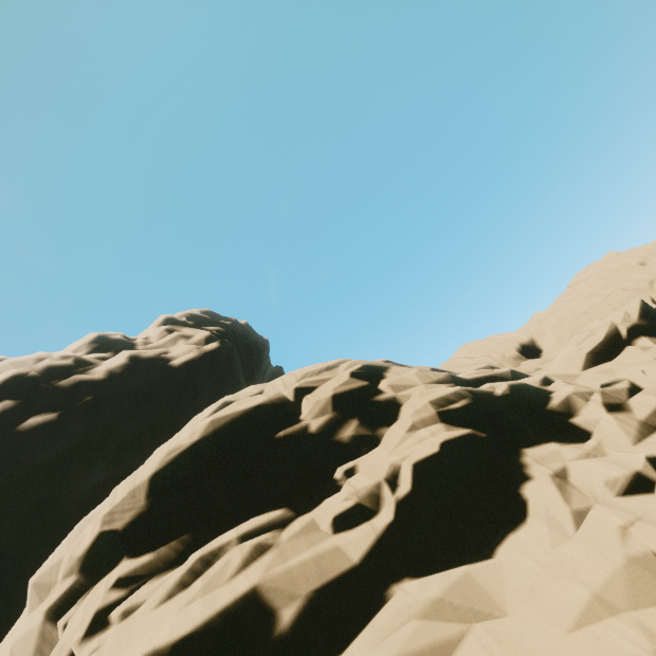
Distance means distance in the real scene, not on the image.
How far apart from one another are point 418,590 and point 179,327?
36112mm

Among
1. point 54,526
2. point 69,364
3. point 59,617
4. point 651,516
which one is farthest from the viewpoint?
point 69,364

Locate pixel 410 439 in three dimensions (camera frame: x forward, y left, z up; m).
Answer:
(11.50, -2.79, -3.84)

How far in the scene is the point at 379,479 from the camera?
10.1 meters

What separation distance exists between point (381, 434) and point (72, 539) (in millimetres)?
10814

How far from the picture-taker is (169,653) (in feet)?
22.8

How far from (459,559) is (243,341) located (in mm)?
38916

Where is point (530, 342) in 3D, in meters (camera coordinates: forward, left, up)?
(29.24, -17.56, -1.32)

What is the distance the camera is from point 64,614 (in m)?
9.69

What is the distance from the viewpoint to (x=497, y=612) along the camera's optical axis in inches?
286

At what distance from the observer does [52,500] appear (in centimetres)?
2151

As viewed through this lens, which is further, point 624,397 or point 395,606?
point 624,397

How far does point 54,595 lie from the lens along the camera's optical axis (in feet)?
32.4

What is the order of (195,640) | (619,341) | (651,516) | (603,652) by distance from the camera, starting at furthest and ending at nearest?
1. (619,341)
2. (651,516)
3. (195,640)
4. (603,652)

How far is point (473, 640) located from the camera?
6810 mm

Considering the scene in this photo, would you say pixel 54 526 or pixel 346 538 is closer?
pixel 346 538

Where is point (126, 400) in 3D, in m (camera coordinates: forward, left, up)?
(26.63, 15.82, -5.75)

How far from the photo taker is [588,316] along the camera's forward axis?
2269 cm

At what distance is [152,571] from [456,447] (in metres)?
9.56

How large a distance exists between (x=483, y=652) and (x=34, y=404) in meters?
30.0

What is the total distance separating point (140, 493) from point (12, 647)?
502 centimetres

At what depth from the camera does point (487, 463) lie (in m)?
10.8

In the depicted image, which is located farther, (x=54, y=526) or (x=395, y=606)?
(x=54, y=526)
